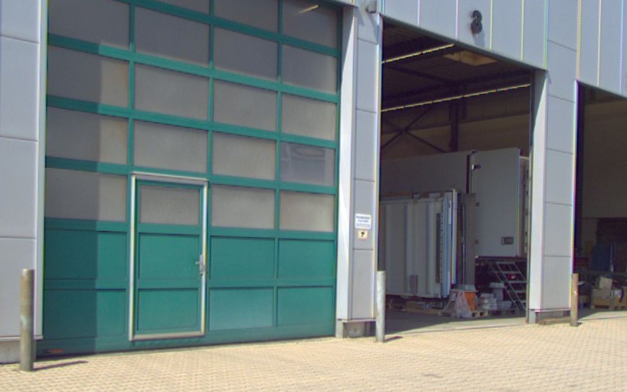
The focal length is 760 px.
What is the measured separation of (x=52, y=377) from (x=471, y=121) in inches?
1029

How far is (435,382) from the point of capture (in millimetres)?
8002

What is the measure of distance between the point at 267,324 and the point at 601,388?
430cm

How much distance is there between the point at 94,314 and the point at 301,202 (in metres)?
3.54

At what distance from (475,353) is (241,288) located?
325cm

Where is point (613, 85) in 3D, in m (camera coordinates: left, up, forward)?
(-6.35, 2.22, 16.98)

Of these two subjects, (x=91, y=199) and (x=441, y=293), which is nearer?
(x=91, y=199)

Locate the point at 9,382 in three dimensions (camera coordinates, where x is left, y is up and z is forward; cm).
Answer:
(280, -164, 677)

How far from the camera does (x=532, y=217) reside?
1521 cm

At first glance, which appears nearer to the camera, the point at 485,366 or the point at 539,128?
the point at 485,366

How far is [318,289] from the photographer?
11.1 m

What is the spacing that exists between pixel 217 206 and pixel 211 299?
3.87 ft

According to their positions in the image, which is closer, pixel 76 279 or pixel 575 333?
pixel 76 279

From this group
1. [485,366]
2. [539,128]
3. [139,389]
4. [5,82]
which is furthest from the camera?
[539,128]

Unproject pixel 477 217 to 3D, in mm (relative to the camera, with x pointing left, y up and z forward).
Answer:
(-3912, -528, 18691)

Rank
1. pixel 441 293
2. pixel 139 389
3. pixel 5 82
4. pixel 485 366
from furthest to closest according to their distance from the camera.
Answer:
pixel 441 293 > pixel 485 366 > pixel 5 82 > pixel 139 389

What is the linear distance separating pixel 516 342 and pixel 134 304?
5985mm

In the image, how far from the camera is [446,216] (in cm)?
1701

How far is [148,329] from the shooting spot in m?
9.10

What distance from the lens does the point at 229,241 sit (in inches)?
395

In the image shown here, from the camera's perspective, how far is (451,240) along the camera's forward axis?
17.1 metres

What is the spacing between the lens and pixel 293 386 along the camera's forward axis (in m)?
7.27

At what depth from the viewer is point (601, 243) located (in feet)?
86.4
